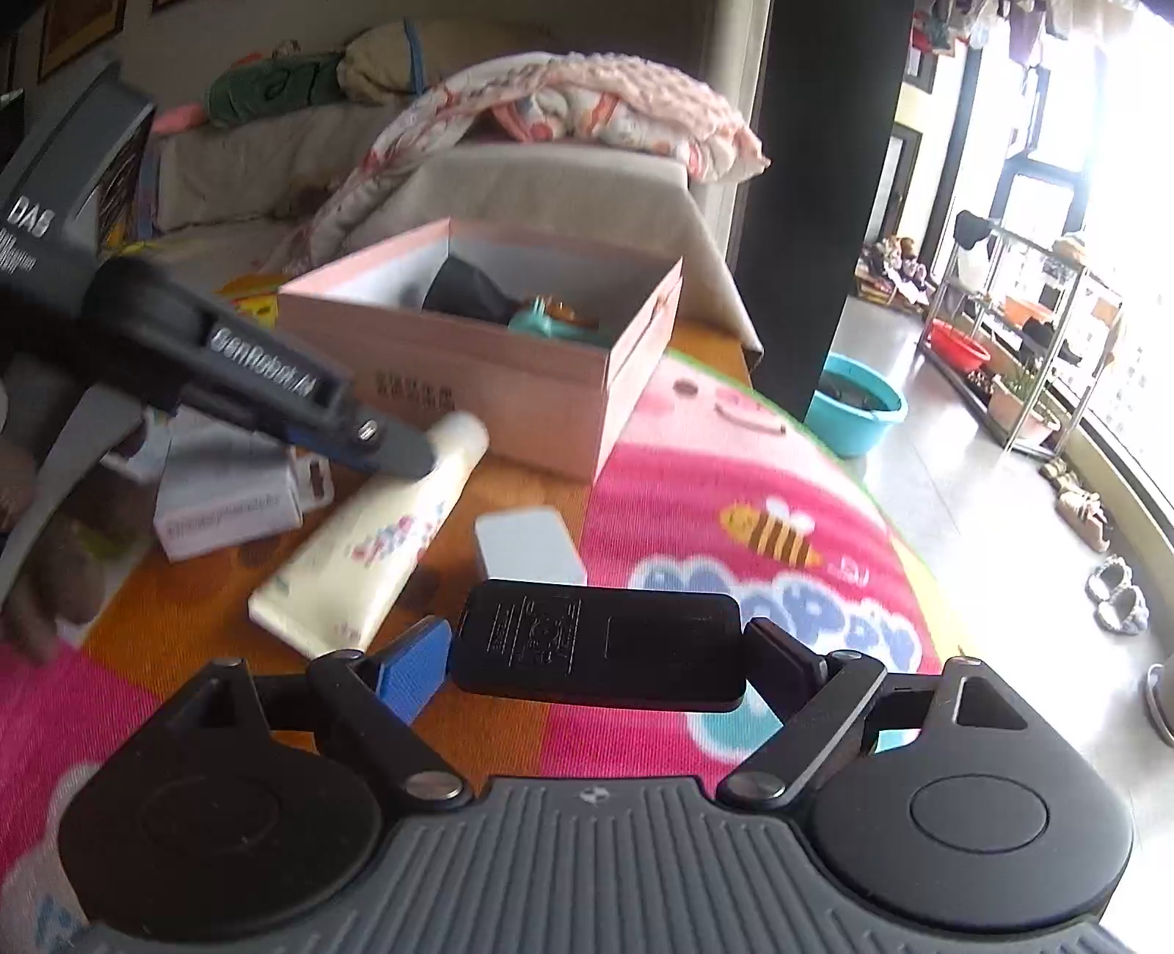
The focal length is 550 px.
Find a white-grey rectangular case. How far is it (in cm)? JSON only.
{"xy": [529, 551], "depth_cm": 19.5}
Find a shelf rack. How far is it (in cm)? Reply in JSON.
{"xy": [1028, 323], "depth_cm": 144.3}
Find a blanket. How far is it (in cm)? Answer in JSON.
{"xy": [588, 111], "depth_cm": 41.7}
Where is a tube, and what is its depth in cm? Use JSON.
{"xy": [375, 544], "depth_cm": 17.9}
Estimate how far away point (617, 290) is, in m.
0.38
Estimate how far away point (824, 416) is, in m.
1.23
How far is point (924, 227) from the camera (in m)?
2.80
